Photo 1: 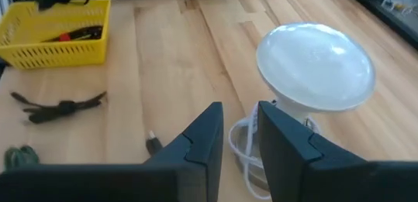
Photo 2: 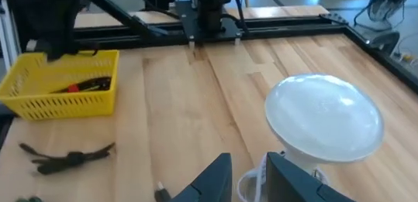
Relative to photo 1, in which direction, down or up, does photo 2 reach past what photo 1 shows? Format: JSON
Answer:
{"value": "up"}
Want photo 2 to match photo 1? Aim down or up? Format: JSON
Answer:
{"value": "down"}
